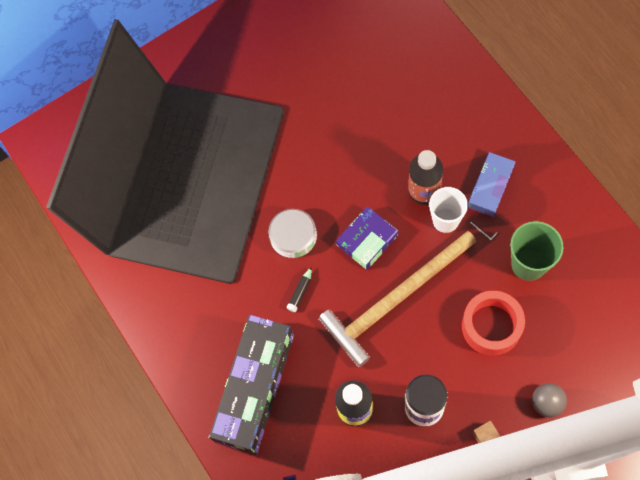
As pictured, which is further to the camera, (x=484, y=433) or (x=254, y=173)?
(x=254, y=173)

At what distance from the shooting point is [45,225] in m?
2.863

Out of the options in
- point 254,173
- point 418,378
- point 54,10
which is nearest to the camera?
point 418,378

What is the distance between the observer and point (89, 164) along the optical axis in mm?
1697

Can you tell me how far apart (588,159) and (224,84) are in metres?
1.312

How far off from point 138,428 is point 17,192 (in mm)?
801

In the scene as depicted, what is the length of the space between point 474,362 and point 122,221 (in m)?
0.687

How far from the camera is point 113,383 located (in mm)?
2696

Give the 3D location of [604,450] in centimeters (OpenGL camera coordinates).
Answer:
(33.6, -24.9, -116.9)

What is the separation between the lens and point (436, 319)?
173.6 cm

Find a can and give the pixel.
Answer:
[292,233]

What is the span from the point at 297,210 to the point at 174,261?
24.1 cm

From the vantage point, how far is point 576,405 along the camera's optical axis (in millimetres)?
1671

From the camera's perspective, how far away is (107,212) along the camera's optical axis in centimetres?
177.6

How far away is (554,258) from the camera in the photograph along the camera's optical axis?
169.0 centimetres

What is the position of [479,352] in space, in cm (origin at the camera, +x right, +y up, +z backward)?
(27.6, -19.5, -171.1)

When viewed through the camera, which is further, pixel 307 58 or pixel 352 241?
pixel 307 58

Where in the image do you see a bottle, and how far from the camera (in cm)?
(354, 403), 155.6 cm

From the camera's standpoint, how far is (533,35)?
2.960m
